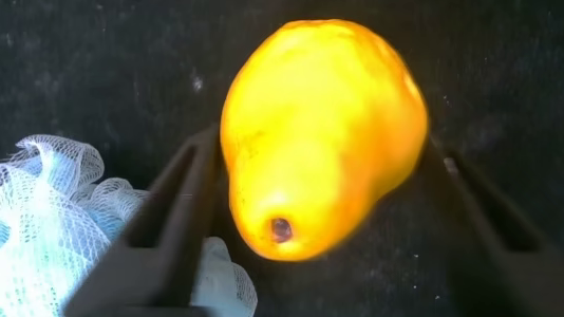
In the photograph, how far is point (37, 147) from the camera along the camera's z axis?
12.4cm

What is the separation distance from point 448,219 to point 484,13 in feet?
0.278

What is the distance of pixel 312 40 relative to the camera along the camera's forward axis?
0.096m

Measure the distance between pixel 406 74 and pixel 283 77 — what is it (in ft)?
0.120

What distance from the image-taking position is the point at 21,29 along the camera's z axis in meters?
0.145

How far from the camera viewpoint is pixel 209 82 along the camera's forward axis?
0.144 m

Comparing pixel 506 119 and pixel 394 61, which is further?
pixel 506 119

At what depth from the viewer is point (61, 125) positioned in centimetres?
15.6

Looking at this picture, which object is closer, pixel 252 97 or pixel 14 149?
pixel 252 97

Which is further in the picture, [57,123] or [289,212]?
[57,123]

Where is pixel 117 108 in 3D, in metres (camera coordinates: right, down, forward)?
(-0.071, -0.022, 0.151)

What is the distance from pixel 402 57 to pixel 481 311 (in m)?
0.095

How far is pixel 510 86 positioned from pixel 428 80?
0.033 meters

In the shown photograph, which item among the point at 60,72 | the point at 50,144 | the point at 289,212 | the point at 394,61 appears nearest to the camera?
the point at 289,212

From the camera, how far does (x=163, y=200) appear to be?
0.092 metres

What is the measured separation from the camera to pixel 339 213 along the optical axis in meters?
0.080

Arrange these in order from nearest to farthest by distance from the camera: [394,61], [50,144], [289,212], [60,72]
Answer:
[289,212]
[394,61]
[50,144]
[60,72]

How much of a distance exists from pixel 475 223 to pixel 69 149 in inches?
5.37

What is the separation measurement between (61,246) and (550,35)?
0.597 ft

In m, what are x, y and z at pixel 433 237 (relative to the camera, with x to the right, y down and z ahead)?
(0.071, 0.037, 0.158)

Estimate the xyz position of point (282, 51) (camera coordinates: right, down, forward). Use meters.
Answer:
(0.000, -0.031, 0.099)

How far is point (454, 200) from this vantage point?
9.2cm

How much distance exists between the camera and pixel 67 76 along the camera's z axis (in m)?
0.149
